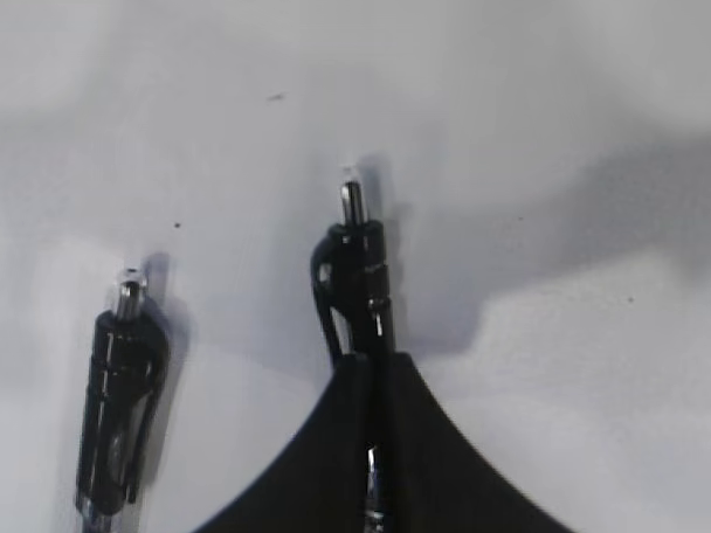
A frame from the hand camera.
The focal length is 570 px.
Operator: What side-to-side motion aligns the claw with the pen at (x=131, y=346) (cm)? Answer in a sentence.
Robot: I need to move sideways to line up with the pen at (x=131, y=346), and the move is 5.1 cm left.
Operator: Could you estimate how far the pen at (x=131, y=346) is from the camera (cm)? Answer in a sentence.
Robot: The estimated depth of the pen at (x=131, y=346) from the camera is 12.3 cm.
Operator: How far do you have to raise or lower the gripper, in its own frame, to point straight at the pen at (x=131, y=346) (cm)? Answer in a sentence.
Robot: The TCP, moving up or down in the tool frame to center on the pen at (x=131, y=346), needs to go 0.4 cm up.
